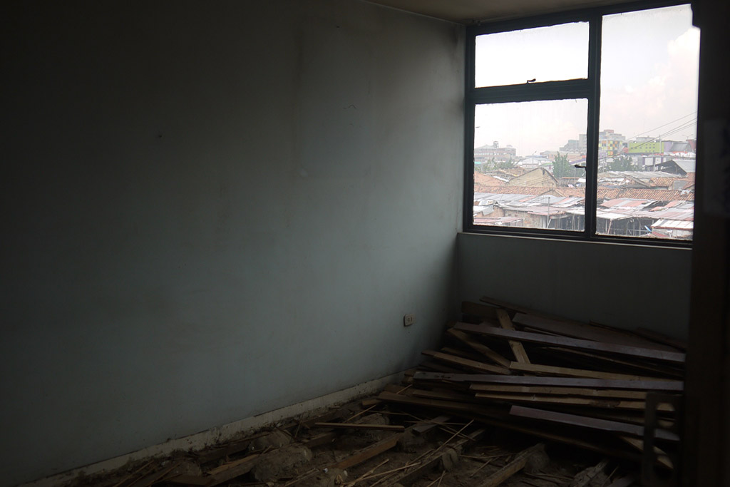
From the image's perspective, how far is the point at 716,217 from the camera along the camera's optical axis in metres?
1.31

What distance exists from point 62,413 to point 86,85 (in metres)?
1.80

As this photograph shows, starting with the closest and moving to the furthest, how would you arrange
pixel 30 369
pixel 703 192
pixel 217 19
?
pixel 703 192 → pixel 30 369 → pixel 217 19

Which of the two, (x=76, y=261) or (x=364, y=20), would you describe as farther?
(x=364, y=20)

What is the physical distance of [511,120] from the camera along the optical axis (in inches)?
210

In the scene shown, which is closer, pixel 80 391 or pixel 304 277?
pixel 80 391

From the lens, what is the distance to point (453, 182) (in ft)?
18.2

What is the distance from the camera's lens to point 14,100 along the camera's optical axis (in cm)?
300

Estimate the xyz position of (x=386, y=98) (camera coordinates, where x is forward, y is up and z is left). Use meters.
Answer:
(4.85, 1.18, -0.18)

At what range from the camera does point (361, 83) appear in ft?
15.2

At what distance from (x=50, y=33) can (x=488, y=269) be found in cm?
387

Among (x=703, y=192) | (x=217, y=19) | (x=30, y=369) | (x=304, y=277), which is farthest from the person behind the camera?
(x=304, y=277)

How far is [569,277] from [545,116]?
4.60 ft

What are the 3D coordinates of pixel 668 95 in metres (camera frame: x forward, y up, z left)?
(4.49, 1.12, -2.28)

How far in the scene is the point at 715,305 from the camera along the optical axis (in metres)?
1.33

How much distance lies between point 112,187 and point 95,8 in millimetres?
962

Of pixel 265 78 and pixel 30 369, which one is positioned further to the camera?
pixel 265 78

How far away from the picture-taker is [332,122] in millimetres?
4457

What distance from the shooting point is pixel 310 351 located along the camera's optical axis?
177 inches

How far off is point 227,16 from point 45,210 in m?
1.63

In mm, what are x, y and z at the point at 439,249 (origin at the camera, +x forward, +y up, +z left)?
(5469, -59, -683)

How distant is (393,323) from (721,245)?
3.90 metres

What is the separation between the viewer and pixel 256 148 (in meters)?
4.02
